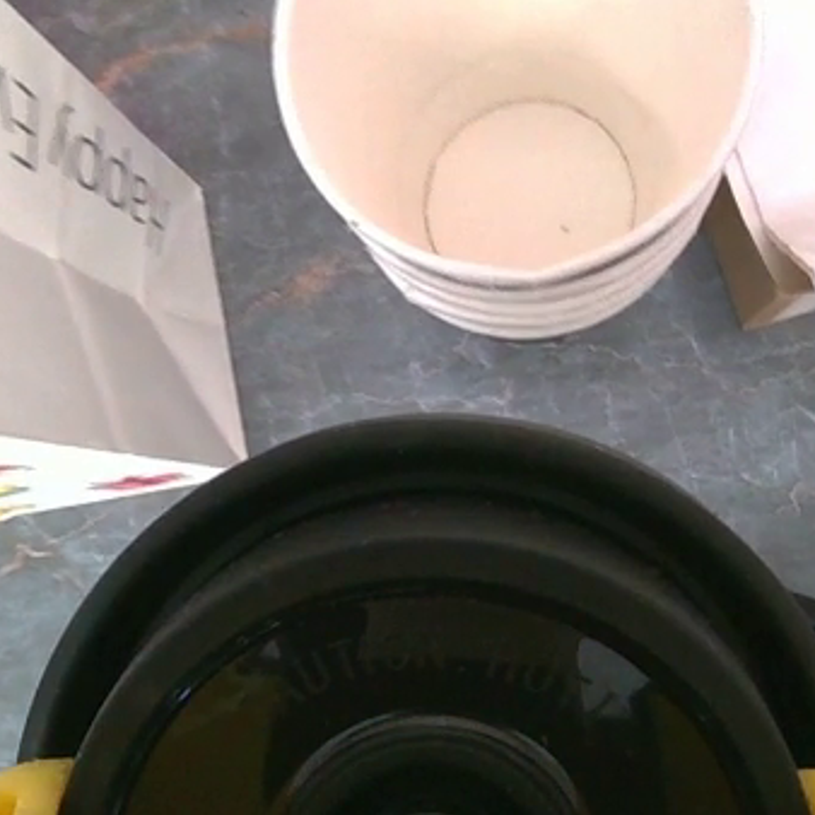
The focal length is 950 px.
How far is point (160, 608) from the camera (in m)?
0.102
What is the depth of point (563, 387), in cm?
34.4
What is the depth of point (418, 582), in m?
0.082
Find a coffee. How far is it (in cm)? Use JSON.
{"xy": [427, 719], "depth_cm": 8.4}
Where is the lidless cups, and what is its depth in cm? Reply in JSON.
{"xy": [514, 116], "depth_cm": 27.0}
